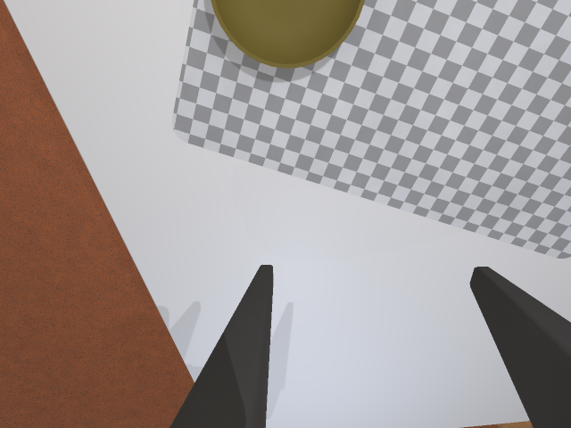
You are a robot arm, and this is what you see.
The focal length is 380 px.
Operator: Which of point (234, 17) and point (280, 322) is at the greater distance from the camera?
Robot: Point (280, 322)
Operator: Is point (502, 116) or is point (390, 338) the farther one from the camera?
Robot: Point (390, 338)
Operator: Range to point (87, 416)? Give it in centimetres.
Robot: Around 205.8 cm
